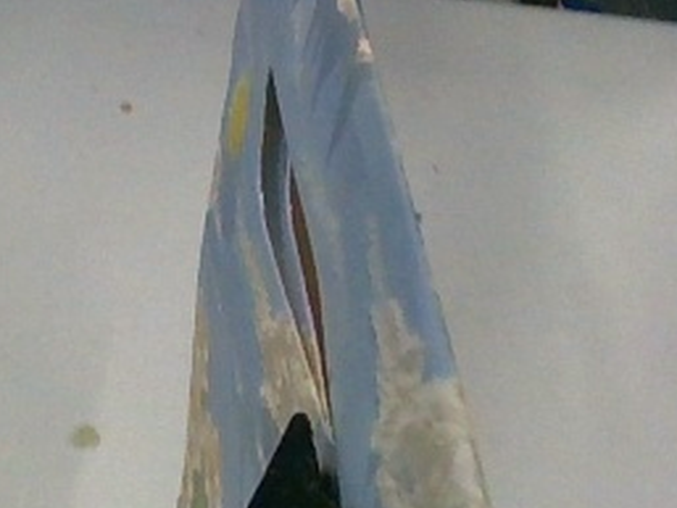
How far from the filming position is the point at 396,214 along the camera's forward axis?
84 millimetres

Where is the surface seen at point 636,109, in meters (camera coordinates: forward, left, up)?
(0.496, -0.136, 0.067)

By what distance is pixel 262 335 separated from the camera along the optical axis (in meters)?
0.131

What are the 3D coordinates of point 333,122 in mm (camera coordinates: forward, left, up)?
(98, 1, 12)

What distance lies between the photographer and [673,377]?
391mm

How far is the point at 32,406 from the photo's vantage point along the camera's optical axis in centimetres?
33.9

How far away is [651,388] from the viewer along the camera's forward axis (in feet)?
1.269

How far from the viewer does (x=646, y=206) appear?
0.450 meters

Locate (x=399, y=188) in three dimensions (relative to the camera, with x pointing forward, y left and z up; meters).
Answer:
(0.085, -0.005, 0.005)

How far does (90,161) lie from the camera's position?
0.417 m

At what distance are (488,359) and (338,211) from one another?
299 millimetres

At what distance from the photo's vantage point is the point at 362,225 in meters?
0.086

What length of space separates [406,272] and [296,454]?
1.7cm

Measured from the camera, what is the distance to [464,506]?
0.233ft
